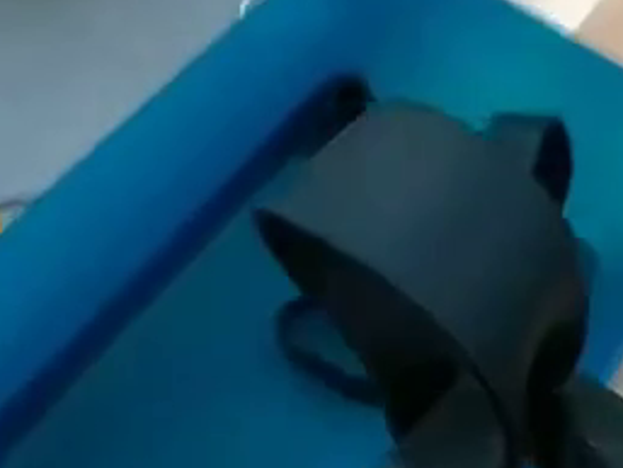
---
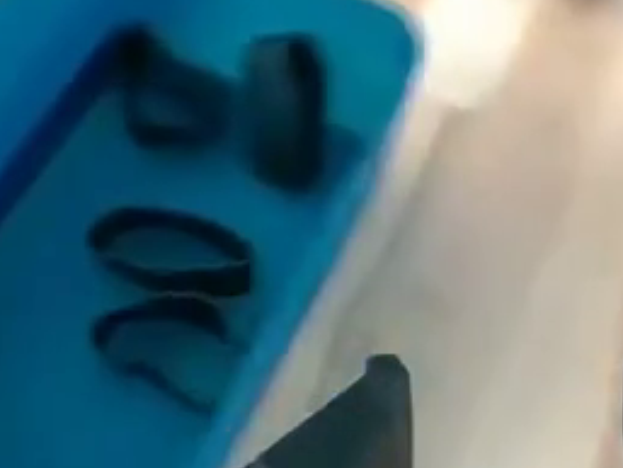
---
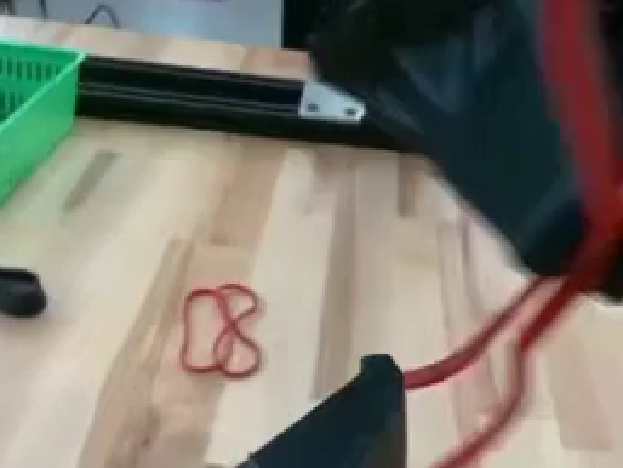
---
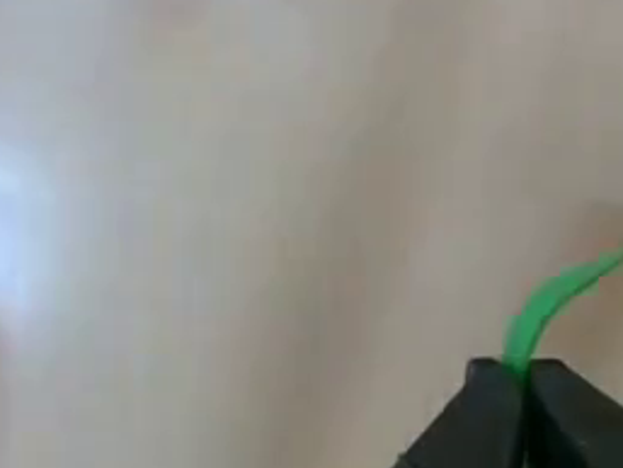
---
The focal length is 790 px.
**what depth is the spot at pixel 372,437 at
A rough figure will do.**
about 23 cm

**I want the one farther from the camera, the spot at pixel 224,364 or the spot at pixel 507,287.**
the spot at pixel 224,364

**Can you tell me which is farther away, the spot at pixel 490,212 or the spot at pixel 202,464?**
the spot at pixel 202,464

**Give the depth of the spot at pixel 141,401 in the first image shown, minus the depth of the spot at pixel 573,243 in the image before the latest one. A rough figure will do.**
14 cm

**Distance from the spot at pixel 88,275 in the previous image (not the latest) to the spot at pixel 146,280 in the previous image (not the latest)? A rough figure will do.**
about 3 cm

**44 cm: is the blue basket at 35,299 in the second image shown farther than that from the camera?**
no

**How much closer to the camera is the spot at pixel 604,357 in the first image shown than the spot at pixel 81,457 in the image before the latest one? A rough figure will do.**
20 cm

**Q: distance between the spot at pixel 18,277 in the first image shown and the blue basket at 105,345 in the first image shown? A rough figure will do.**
about 5 cm

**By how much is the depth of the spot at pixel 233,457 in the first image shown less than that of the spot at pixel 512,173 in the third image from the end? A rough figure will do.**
8 cm

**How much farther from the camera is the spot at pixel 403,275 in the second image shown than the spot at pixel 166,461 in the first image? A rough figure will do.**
7 cm

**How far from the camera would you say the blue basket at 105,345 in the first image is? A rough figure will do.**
about 23 cm

